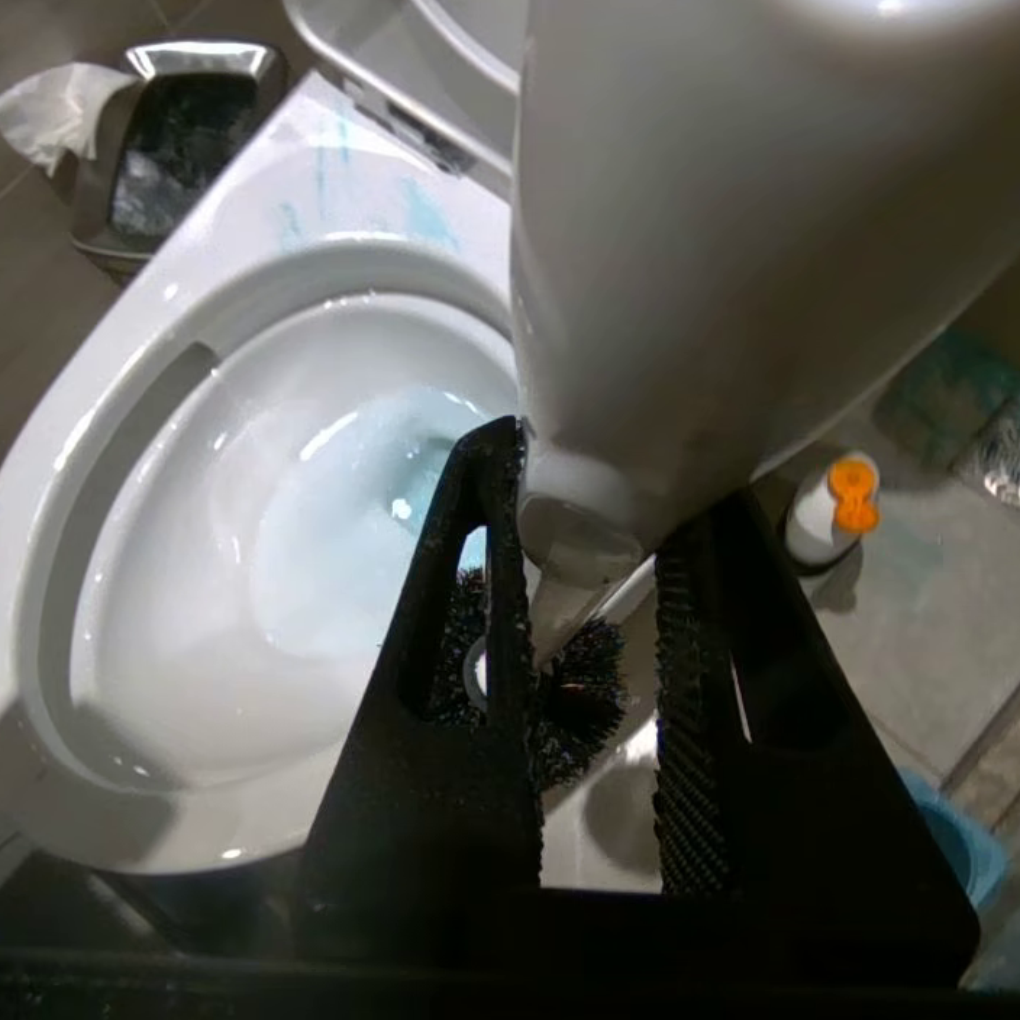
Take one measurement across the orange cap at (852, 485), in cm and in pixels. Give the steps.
Real size ≈ 5.3 cm
Opposite edges: (850, 458), (856, 533)
Apparent size = sqrt((856 - 850)^2 + (533 - 458)^2) = 75 px
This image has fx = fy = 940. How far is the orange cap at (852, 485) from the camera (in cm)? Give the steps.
Distance = focal length * real size / apparent size = 940 * 5.3 / 75 = 66.4 cm
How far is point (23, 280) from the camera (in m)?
0.94
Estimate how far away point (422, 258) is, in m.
0.60
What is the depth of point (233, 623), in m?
0.68
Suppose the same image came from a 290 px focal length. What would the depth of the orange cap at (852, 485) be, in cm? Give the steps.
Distance = focal length * real size / apparent size = 290 * 5.3 / 75 = 20.5 cm
